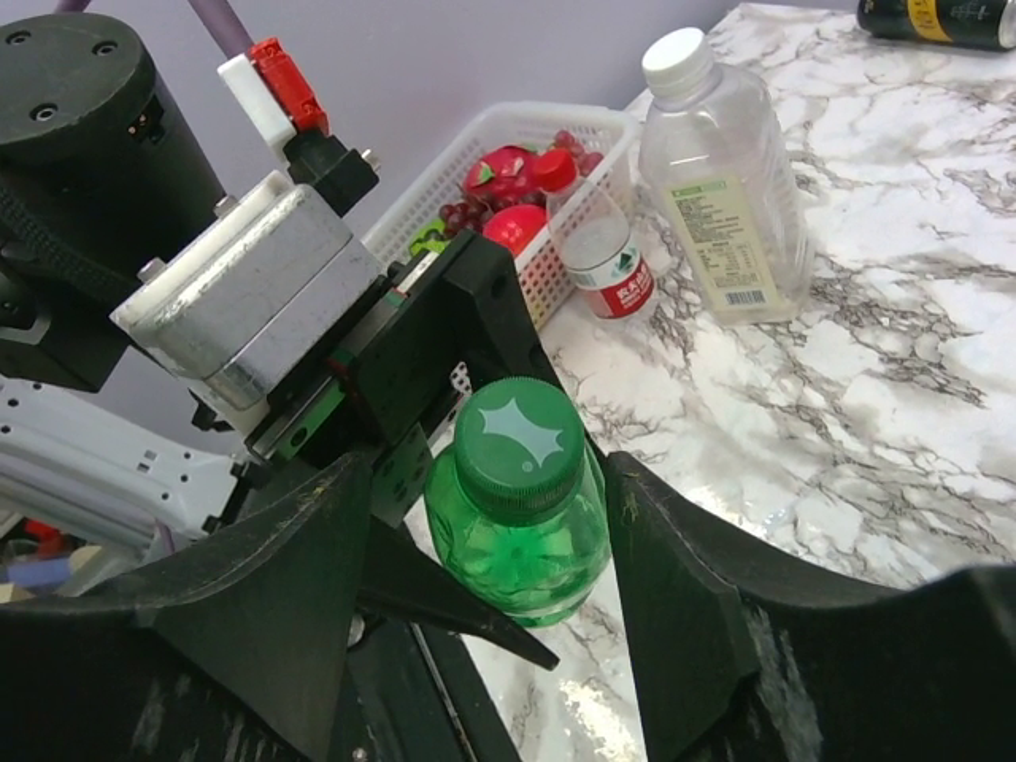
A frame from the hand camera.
Operator: need width of the white cap at x=678, y=62
Robot: ~39 millimetres.
Operator: Tell me how far into the scene the small green bottle sits, measured from the camera.
Robot: ~136 millimetres.
Operator: What distance separates the white cap at x=678, y=62 from the camera?
Robot: ~360 millimetres.
Operator: Distance between the small green bottle at x=513, y=496 and the white cap at x=678, y=62 please
Robot: ~323 millimetres.
